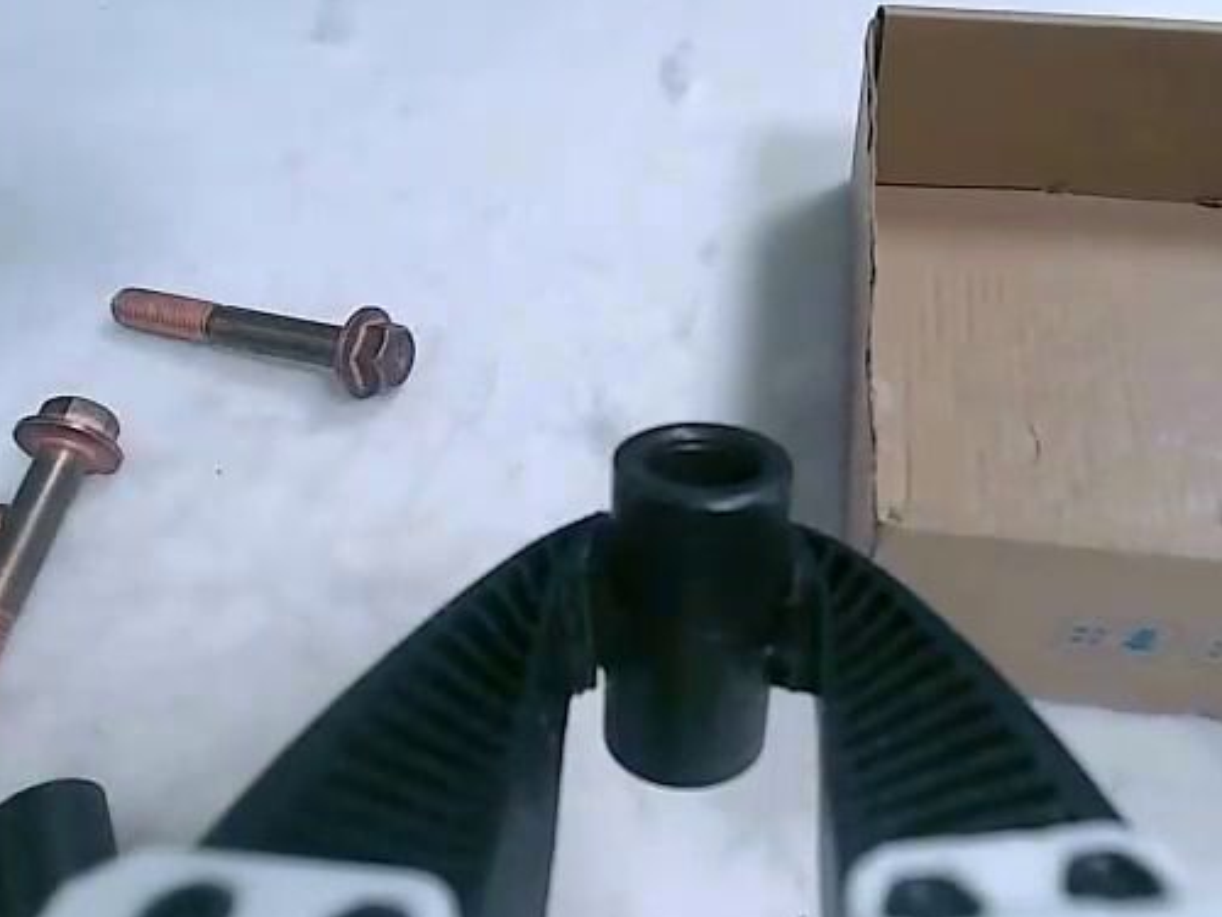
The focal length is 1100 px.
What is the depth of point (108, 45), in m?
0.327
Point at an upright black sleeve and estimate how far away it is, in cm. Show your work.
Pixel: (695, 651)
Endpoints: (702, 424), (702, 786)
Size in the image = 786 - 424 = 362 px
Physical size: about 4.1 cm
Distance from the camera = focal length * physical size / size in the image = 1100 * 4.1 / 362 = 12.5 cm
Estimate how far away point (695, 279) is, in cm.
26.2
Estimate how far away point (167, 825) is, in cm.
18.1
